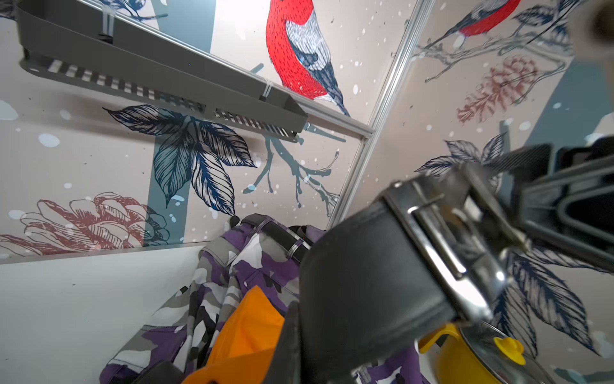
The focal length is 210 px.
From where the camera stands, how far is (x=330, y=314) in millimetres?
66

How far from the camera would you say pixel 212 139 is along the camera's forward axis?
0.54 metres

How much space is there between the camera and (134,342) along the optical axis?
1.067 ft

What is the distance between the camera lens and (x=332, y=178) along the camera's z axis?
84.0cm

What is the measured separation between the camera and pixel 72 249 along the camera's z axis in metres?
0.45

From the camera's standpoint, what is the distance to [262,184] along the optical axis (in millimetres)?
676

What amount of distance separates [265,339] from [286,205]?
0.47 m

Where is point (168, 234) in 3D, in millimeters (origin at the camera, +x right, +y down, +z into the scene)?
(-356, 114, 562)

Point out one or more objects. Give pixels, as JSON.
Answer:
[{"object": "belt", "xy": [365, 282]}]

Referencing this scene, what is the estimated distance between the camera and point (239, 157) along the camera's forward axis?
59.8cm

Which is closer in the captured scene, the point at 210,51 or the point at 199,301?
the point at 199,301

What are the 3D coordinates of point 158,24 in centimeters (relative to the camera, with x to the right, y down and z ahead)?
(-27.3, -28.4, 40.1)

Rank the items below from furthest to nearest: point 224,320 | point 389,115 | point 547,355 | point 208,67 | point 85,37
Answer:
point 389,115 → point 547,355 → point 208,67 → point 224,320 → point 85,37

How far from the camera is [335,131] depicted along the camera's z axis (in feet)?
2.46

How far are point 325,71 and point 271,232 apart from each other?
455mm

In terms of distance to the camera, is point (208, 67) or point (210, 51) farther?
point (210, 51)

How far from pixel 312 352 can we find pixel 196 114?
37.4cm

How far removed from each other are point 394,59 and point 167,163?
30.28 inches
